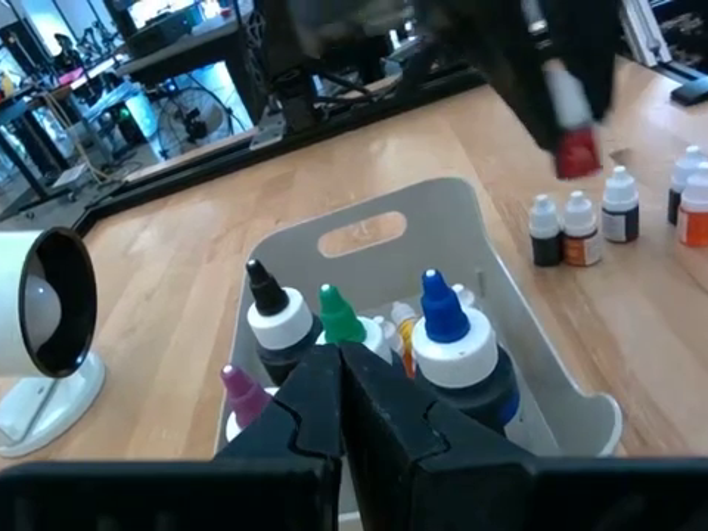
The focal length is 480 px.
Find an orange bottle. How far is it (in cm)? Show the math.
Position in the image: (702, 196)
Edge pixels: (697, 245), (706, 162)
Apparent span = sqrt((706 - 697)^2 + (245 - 162)^2) = 83 px
True span ≈ 4.7 cm
Depth = focal length * true span / apparent span = 480 * 4.7 / 83 = 27.2 cm
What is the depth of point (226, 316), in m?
0.41
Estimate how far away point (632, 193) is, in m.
0.28
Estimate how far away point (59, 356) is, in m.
0.35
